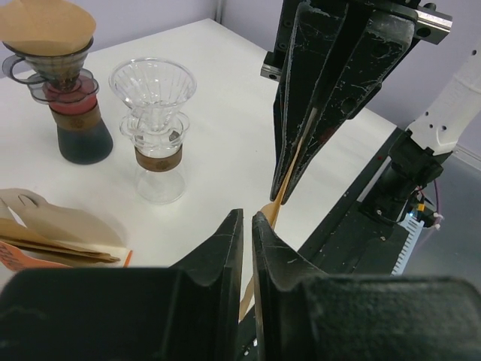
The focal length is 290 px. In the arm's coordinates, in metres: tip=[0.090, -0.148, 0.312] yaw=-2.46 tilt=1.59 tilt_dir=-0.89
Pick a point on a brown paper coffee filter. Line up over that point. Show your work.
Brown paper coffee filter: at (47, 28)
Spot straight below the gripper: (210, 349)
Error right in the image ≈ -0.247 m
Error up in the image ≈ 0.303 m
Image right, in the arm's axes = (cos(yaw), sin(yaw)) = (cos(-2.46), sin(-2.46)) = (-0.777, -0.630)
Image up, in the arm's axes = (-sin(yaw), cos(yaw)) = (0.630, -0.777)
Move = error right × image right + error up × image up = -0.247 × (-0.777, -0.630) + 0.303 × (0.630, -0.777) = (0.383, -0.080) m
Target = tip + move = (0.090, -0.148) + (0.383, -0.080) = (0.473, -0.228) m
Distance to move = √(0.383² + (-0.080)²) = 0.391 m
Lined up before moving (within 0.02 m)? 0.391 ≥ 0.02, so no
